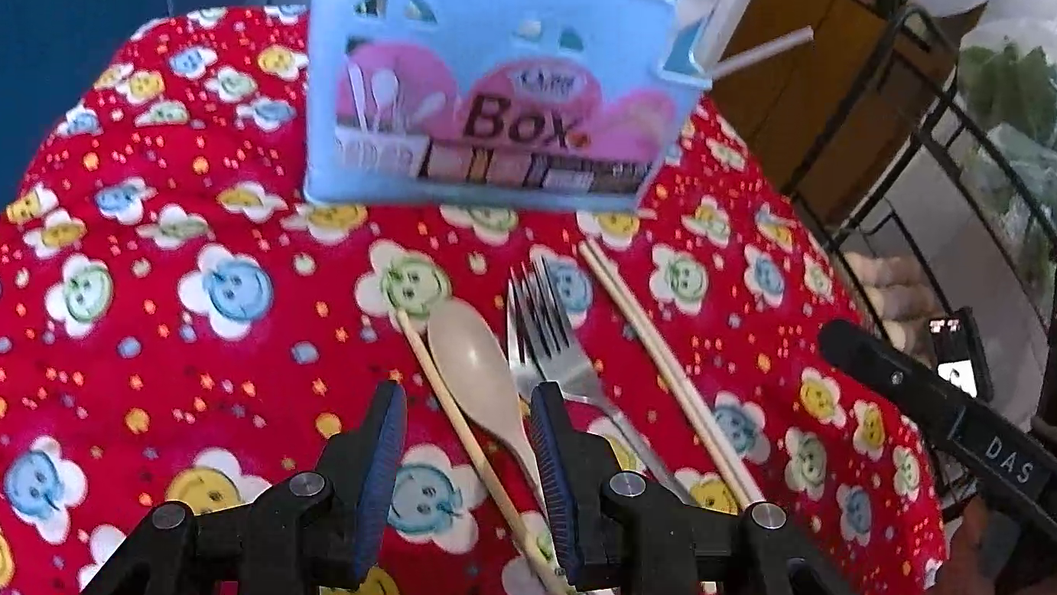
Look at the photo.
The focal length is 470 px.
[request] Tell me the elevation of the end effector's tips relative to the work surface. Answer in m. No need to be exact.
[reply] The drop is 0.04m.
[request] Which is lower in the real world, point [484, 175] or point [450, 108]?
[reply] Point [484, 175] is lower.
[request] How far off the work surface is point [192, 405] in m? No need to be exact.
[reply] Its height is 0.00m.
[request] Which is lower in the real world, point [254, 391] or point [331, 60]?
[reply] It's point [254, 391].
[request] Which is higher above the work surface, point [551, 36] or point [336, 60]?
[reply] Point [551, 36] is higher.
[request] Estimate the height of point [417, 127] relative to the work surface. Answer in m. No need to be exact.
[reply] Its height is 0.05m.
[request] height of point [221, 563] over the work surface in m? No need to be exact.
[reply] Its height is 0.08m.
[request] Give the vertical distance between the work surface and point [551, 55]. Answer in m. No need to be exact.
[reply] It's 0.09m up.
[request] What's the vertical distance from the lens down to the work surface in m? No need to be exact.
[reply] The camera is at 0.16m.
